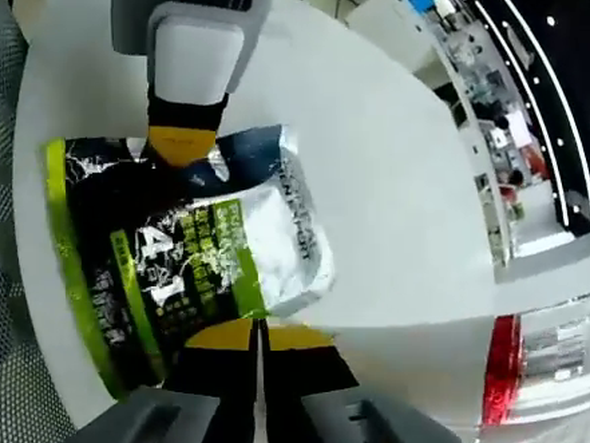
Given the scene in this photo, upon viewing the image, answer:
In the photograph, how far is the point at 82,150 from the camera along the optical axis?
0.330ft

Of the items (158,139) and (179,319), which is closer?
(158,139)

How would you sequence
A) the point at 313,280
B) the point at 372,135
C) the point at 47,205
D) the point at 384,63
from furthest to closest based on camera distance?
the point at 384,63
the point at 372,135
the point at 313,280
the point at 47,205

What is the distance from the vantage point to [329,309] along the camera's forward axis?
20.1 centimetres

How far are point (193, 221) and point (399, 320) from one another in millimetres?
240

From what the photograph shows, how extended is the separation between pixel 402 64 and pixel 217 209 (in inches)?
106.06

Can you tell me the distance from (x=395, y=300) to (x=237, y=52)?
0.275 metres

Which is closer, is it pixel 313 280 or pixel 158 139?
pixel 158 139

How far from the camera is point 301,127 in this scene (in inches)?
8.79

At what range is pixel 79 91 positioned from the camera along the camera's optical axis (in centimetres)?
10.5

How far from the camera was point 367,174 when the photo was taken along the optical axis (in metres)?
0.282

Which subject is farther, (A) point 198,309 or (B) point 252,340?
(A) point 198,309

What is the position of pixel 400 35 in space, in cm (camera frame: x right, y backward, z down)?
(103.9, -207.1, -166.6)

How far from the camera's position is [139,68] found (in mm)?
132

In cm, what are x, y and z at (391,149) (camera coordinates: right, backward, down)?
(12.8, -34.7, -9.1)

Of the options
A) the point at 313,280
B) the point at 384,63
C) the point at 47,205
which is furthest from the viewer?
the point at 384,63

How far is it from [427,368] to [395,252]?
214 mm

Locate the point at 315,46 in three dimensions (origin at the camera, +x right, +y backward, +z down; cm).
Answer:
(2.8, -28.1, -20.0)

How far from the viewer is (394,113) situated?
0.397 m

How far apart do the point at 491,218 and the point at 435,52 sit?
8.572 feet

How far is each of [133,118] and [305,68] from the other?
0.614 feet

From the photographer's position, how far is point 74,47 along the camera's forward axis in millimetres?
102

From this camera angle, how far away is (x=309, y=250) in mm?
183
